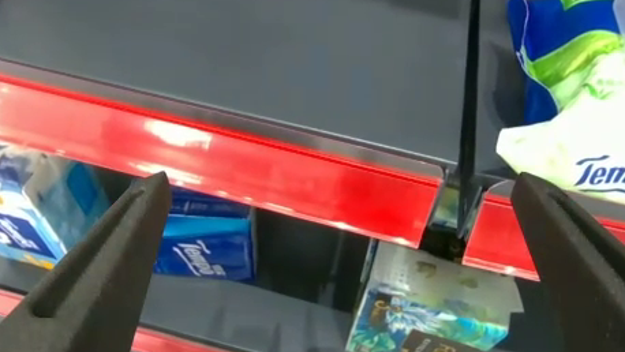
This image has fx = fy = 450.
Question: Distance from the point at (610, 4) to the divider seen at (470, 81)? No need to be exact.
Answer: 8 cm.

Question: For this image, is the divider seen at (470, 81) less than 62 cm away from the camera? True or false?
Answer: True.

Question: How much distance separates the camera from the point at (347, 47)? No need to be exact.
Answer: 28 cm.

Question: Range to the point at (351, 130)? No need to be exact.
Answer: 24 cm.

